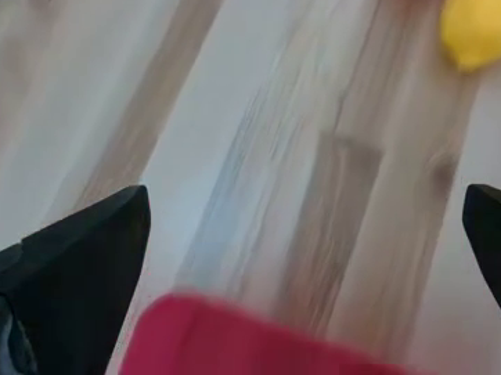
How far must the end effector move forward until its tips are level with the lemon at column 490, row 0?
167 millimetres

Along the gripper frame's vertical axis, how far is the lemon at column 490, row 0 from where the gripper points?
39 millimetres up

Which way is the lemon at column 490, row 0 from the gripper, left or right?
Right

